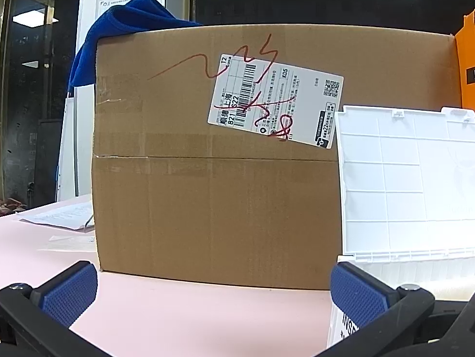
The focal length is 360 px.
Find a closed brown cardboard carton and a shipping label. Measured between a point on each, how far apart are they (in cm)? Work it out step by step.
Closed brown cardboard carton: at (211, 211), depth ≈ 38.4 cm
Shipping label: at (274, 104), depth ≈ 35.7 cm
Offset across the image ≈ 12.6 cm
Depth offset = 38.4 - 35.7 = 2.7 cm
Total distance = √(offset across the image² + depth offset²) = √(12.6² + 2.7²) = 12.9 cm
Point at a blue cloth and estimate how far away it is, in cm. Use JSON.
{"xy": [123, 26], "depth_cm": 37.4}
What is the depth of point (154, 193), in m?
0.394
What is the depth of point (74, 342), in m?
0.070
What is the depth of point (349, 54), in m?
0.335
